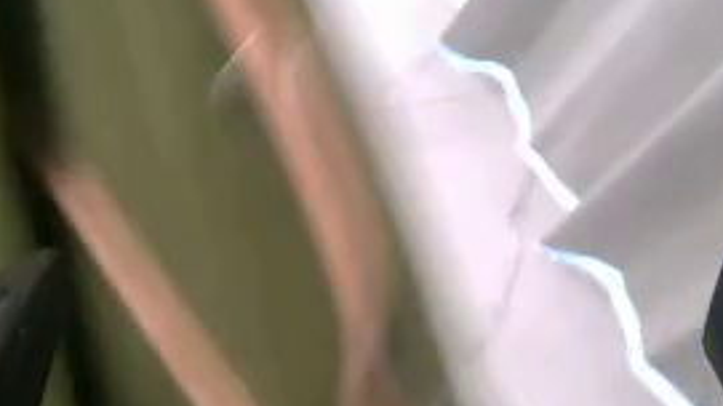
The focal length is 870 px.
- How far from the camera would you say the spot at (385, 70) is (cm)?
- 151.5 centimeters
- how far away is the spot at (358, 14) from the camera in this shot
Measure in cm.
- 155.8 centimeters
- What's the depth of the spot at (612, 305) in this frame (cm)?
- 143.2 centimeters
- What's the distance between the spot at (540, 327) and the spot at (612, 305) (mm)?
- 150 millimeters
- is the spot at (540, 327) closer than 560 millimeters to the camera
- No
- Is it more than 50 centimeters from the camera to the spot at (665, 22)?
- Yes
